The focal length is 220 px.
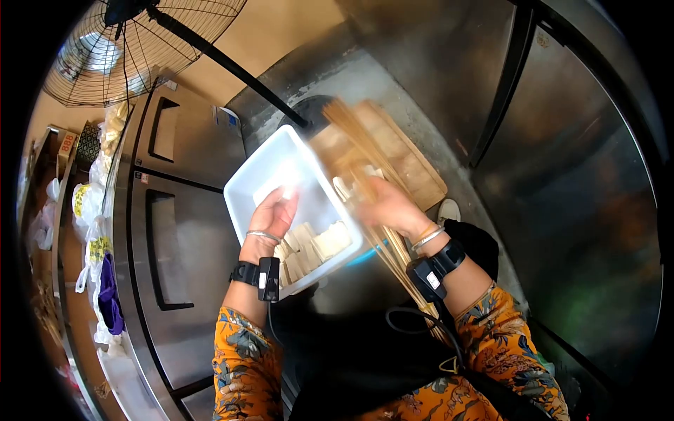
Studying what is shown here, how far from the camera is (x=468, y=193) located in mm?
757

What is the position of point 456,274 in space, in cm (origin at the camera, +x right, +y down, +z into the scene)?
(15.7, 8.4, 27.0)

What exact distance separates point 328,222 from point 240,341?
34.4 centimetres

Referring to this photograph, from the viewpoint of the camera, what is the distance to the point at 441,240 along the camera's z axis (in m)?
0.287

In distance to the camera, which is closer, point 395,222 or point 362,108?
point 395,222

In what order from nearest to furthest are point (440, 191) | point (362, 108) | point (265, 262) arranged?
point (265, 262), point (440, 191), point (362, 108)

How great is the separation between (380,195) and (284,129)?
0.324 m

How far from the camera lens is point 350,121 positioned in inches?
20.81

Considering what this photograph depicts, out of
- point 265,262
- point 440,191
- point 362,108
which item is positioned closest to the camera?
point 265,262

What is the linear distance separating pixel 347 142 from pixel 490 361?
54.7cm

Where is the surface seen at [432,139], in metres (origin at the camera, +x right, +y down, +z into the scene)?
(0.373, -0.330, 0.844)

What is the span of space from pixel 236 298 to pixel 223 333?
6.3cm

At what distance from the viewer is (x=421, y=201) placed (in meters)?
0.456

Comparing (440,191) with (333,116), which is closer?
(440,191)

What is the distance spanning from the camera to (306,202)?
0.534 m

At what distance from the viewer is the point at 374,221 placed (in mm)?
354

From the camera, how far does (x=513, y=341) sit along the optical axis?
0.172 metres

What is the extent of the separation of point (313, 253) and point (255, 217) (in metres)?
0.153

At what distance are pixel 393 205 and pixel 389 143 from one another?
245 millimetres

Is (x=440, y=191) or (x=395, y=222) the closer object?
(x=395, y=222)

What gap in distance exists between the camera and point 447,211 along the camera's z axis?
72.9 centimetres

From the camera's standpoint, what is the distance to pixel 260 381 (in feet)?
0.736

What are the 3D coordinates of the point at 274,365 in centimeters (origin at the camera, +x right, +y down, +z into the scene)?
(-11.6, 24.3, 27.3)
